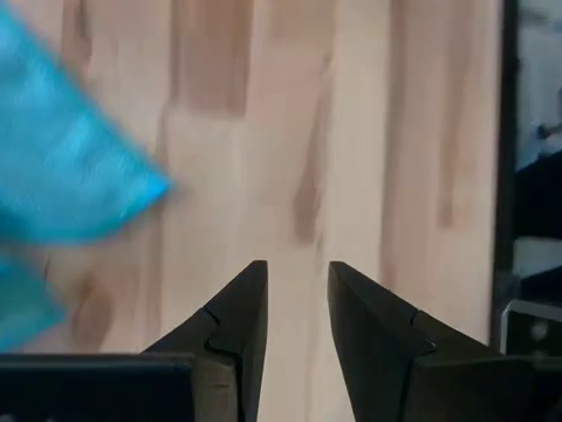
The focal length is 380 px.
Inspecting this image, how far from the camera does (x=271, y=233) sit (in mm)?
207

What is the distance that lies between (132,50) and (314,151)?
108 mm

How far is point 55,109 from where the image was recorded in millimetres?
161

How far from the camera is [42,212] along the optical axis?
15.1 cm

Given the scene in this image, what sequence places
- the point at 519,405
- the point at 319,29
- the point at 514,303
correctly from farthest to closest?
the point at 514,303, the point at 319,29, the point at 519,405

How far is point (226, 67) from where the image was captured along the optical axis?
200mm

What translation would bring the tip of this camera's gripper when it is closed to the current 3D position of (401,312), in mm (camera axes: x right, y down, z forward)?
(17, 0, -36)

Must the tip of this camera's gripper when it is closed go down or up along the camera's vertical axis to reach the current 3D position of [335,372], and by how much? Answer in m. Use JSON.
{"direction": "down", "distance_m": 0.074}

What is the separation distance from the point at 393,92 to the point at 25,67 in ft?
0.66

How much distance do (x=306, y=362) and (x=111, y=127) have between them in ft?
0.53

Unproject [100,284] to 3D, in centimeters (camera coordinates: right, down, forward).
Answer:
(-8.3, 3.4, 17.1)

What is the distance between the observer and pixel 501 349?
0.835 feet

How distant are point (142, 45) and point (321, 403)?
0.21 meters

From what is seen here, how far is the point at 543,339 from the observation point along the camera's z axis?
0.23m

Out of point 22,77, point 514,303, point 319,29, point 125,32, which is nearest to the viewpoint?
point 22,77

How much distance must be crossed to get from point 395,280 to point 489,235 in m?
0.09

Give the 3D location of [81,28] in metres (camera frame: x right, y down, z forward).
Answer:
(-0.092, -0.084, 0.172)

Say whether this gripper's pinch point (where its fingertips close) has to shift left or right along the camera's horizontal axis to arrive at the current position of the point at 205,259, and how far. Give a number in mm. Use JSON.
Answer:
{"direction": "left", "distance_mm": 45}

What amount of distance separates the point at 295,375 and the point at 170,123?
0.495 ft

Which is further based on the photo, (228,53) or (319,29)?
(319,29)

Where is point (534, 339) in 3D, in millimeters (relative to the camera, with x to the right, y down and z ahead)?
(157, 80, 237)

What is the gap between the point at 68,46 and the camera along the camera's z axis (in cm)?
16.9

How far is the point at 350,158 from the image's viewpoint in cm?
22.9

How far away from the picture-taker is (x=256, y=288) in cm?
8.5

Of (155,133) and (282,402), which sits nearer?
(155,133)

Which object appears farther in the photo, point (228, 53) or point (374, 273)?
point (374, 273)

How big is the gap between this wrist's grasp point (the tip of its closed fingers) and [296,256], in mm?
103
